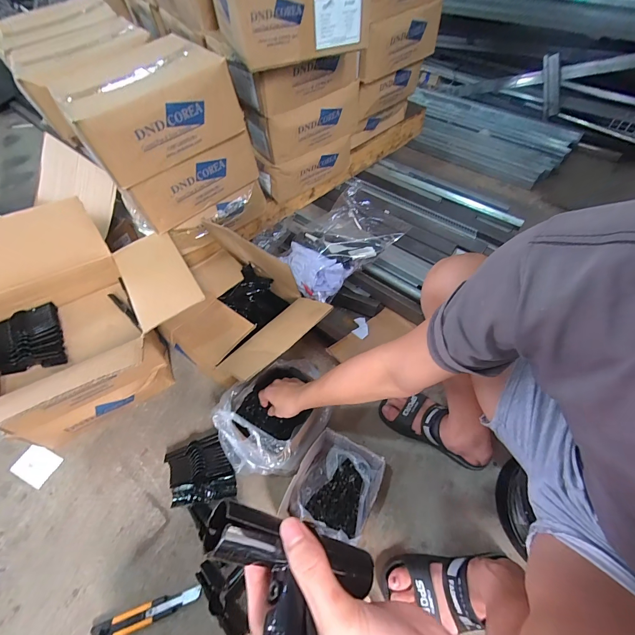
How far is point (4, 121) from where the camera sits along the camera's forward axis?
5.216ft

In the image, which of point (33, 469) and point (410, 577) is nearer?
point (410, 577)

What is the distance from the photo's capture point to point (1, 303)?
2.293 feet

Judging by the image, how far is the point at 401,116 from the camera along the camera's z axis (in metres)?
1.236

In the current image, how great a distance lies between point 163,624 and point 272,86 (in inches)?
43.03

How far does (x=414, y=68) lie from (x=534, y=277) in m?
1.108

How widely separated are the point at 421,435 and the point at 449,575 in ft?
0.815

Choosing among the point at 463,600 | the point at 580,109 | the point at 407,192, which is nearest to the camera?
the point at 463,600

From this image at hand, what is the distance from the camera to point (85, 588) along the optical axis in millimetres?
602

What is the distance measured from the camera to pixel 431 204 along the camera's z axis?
1147mm

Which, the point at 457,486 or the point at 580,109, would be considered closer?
the point at 457,486

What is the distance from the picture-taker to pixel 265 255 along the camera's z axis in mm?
749

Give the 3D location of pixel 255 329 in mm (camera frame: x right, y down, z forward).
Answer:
(-146, 29, 747)

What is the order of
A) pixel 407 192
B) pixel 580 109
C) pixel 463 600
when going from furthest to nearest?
1. pixel 580 109
2. pixel 407 192
3. pixel 463 600

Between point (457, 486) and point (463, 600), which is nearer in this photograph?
point (463, 600)

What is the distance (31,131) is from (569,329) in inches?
86.28

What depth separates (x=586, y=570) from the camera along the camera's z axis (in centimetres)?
37.6

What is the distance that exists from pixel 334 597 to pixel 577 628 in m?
0.263

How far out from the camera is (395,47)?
92.2 cm

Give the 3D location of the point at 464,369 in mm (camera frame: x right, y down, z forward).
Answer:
(173, 61, 374)

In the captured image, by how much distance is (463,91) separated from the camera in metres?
1.716

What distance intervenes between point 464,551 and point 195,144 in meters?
0.987

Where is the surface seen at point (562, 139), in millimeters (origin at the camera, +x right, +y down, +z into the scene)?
(1159, -841, 1504)
